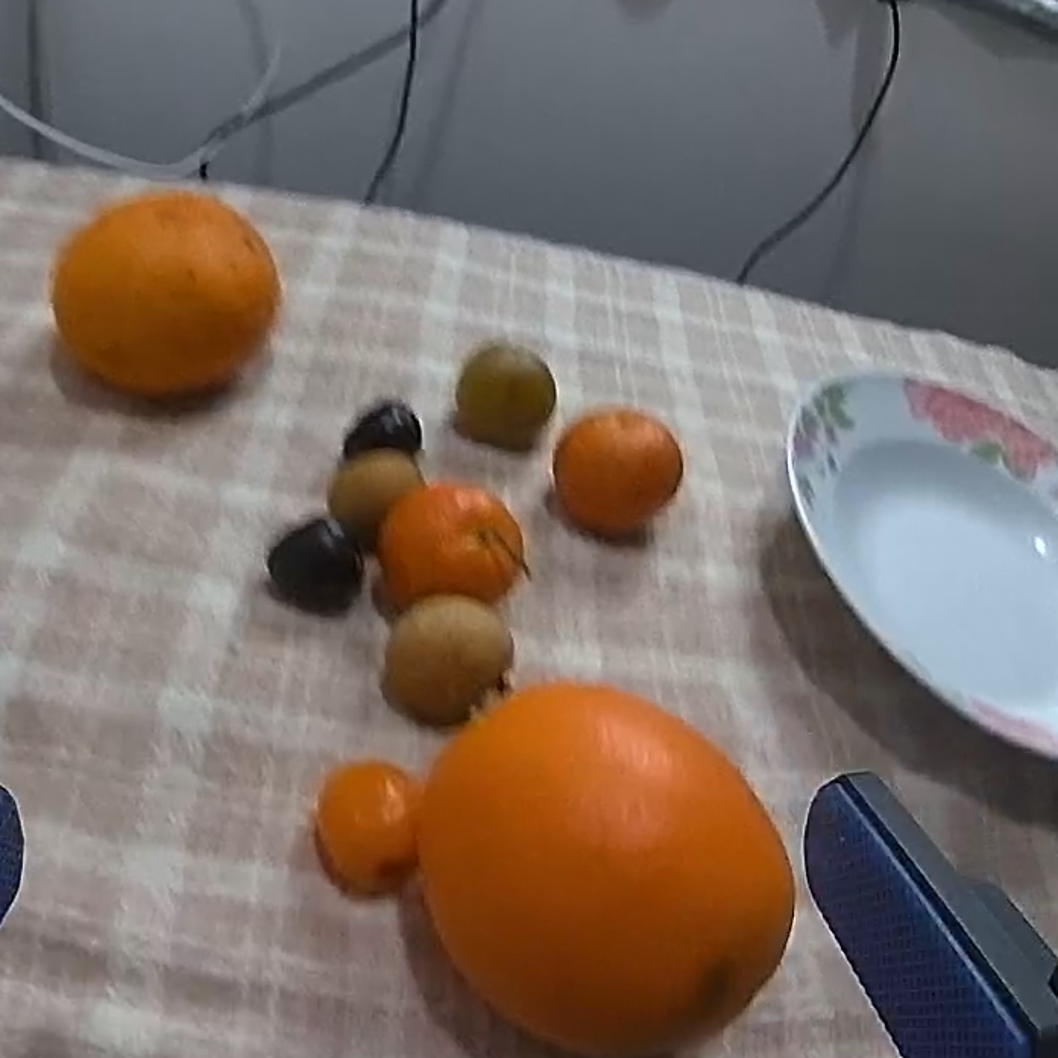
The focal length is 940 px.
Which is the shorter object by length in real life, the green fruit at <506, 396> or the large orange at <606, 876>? the green fruit
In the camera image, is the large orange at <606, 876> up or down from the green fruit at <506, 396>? down
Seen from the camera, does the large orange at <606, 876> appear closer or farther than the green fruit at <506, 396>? closer
